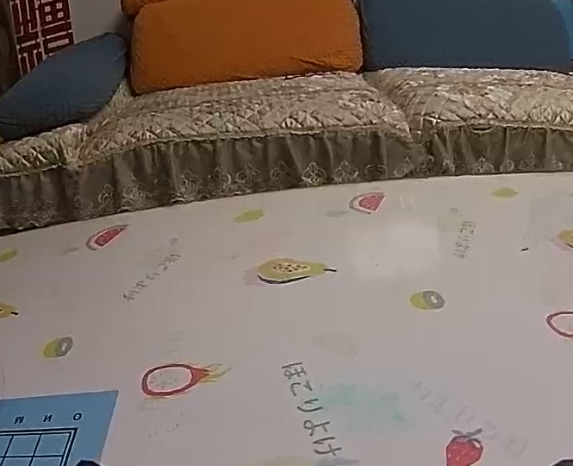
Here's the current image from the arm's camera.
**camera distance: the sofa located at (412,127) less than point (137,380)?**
No

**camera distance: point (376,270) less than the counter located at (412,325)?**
No

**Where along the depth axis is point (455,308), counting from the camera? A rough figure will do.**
37 centimetres

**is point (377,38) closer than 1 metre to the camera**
No

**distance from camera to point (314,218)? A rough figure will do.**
54 centimetres

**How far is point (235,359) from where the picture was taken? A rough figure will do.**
35 centimetres

